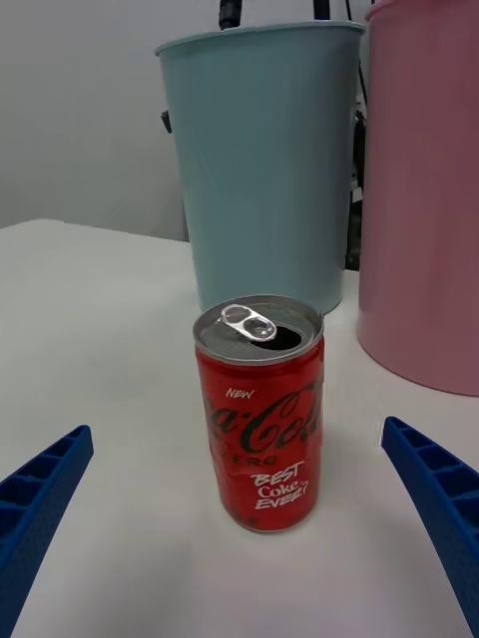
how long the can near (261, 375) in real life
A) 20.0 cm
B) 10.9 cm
B
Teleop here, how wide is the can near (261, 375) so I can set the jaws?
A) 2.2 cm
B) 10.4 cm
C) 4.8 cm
C
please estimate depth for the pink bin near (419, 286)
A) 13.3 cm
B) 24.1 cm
B
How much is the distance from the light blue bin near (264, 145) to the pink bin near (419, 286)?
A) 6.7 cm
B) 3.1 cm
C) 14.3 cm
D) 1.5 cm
C
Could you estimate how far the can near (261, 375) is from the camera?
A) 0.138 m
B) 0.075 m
A
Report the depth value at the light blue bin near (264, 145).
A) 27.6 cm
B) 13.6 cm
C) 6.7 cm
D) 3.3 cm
A
